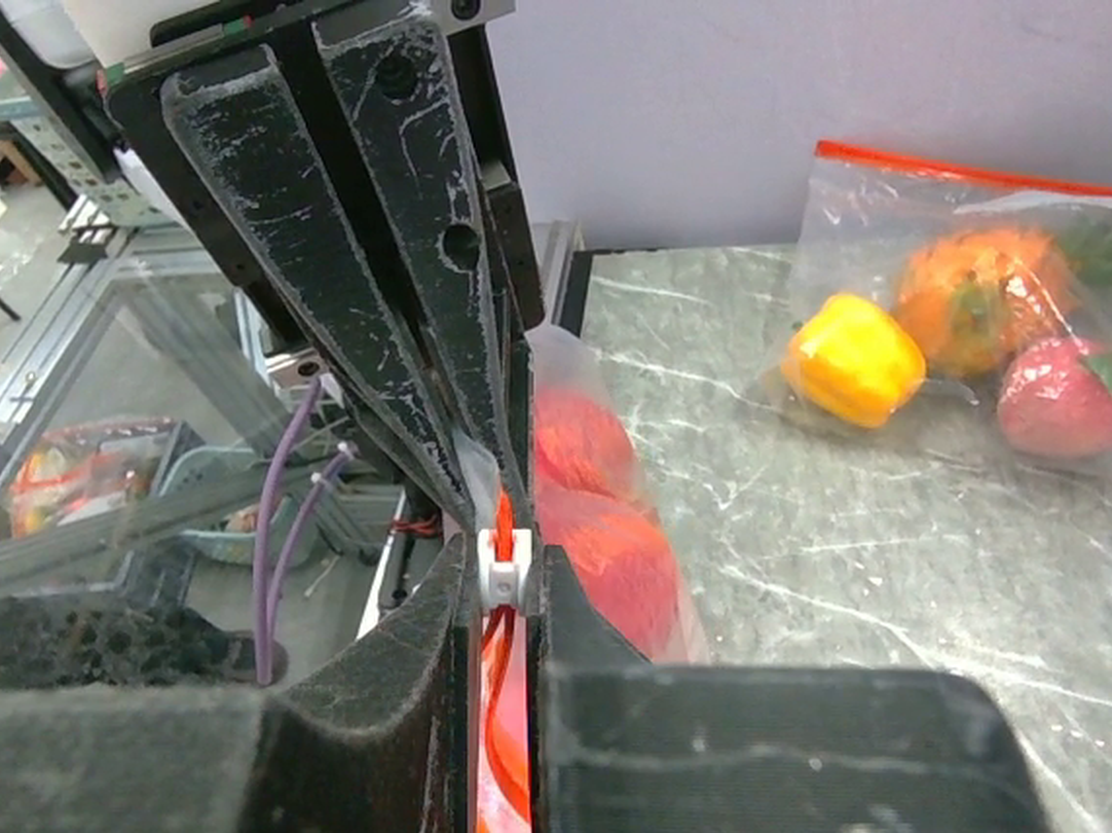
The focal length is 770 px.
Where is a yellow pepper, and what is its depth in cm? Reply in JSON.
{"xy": [850, 361], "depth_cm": 48.4}
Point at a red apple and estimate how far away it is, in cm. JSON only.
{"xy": [1074, 394], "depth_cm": 43.8}
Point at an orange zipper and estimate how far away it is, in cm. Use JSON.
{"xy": [832, 150], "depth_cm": 60.2}
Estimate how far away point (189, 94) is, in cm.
12.9
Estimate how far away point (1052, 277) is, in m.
0.46
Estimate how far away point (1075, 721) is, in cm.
40.1
